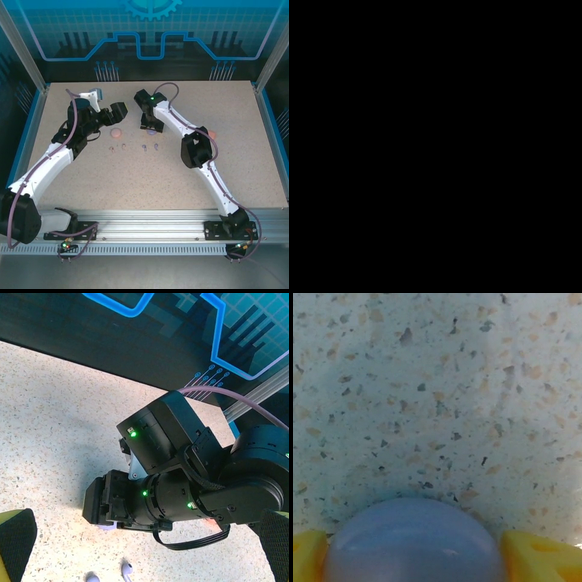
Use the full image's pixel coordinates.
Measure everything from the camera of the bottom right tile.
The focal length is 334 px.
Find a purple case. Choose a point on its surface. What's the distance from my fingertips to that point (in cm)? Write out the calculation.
Where the fingertips would meet: pixel (413, 547), depth ≈ 9.3 cm
Purple case: pixel (414, 565), depth ≈ 7.5 cm
Ahead = object depth - fingertip depth = 7.5 - 9.3 = -1.8 cm
Right of the fingertips ≈ 0.0 cm
Down from the fingertips ≈ -0.2 cm
Straight-line distance = √(ahead² + right² + down²) = √((-1.8)² + 0.0² + (-0.2)²) = 1.8 cm
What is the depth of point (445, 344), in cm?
8.2
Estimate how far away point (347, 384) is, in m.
0.085
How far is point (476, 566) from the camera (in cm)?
7.7
